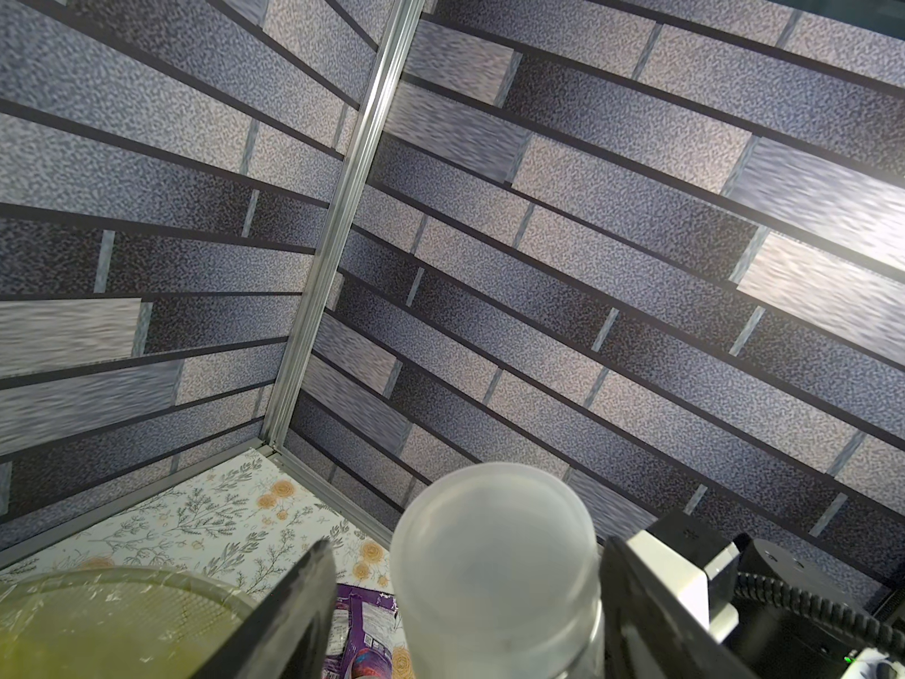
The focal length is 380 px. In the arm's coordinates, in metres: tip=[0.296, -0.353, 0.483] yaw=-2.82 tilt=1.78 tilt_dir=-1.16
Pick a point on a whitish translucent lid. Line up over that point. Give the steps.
Whitish translucent lid: pixel (492, 555)
Spot straight below the gripper: (463, 553)
Gap right in the picture ~ 0.006 m
Gap up in the picture ~ -0.003 m
Picture right, in the arm's axes = (cos(yaw), sin(yaw)) = (cos(-2.82), sin(-2.82)) = (-0.949, -0.316)
Picture up, in the arm's axes = (-sin(yaw), cos(yaw)) = (0.316, -0.949)
Move = gap right * picture right + gap up * picture up = 0.006 * (-0.949, -0.316) + (-0.003) * (0.316, -0.949) = (-0.007, 0.001) m
New position = tip + move = (0.296, -0.353) + (-0.007, 0.001) = (0.289, -0.352) m
Distance to move = sqrt((-0.007)**2 + 0.001**2) = 0.007 m
Lined up before the move (within 0.02 m)? 0.007 < 0.02, so yes
